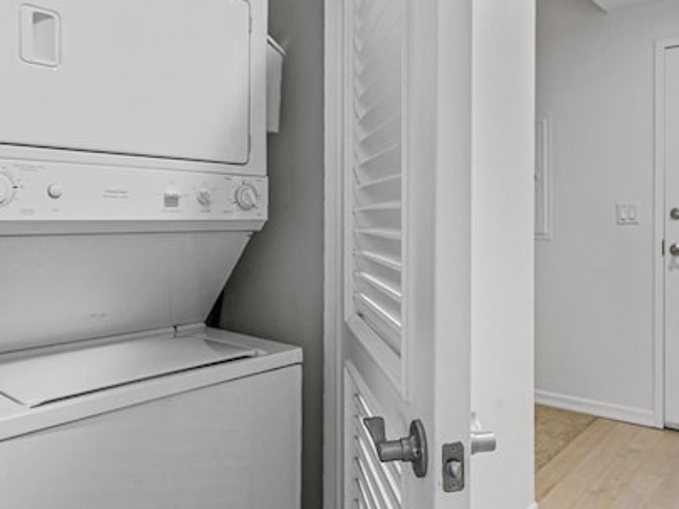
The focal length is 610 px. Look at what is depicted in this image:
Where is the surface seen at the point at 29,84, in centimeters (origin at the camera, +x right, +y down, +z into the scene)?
(-52, -29, 109)

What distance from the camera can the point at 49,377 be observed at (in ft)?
4.02

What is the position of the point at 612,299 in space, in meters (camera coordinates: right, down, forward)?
(1.50, 0.25, 3.19)

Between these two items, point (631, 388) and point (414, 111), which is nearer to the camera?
point (414, 111)

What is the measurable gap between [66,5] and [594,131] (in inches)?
110

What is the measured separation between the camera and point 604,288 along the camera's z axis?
3219 mm

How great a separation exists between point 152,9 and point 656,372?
2.94m

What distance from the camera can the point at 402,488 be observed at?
0.83m

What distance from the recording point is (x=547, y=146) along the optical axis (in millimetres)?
3372

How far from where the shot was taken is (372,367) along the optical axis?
1052 mm

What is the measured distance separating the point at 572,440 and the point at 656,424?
509 millimetres

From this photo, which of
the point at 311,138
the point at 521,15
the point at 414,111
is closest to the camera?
the point at 414,111

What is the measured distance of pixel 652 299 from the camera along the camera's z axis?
3050mm

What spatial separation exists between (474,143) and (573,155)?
65.5 inches

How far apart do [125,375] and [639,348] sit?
9.10ft

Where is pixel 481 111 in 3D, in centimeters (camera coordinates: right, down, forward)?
(46, -47, 192)

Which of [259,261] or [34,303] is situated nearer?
[34,303]

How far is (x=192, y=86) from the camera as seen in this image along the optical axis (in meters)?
1.31

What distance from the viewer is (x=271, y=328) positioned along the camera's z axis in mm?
1663

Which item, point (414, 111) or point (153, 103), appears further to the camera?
point (153, 103)

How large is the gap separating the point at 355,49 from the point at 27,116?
615 mm

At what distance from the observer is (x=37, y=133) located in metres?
1.11

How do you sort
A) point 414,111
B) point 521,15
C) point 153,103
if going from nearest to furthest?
point 414,111 < point 153,103 < point 521,15
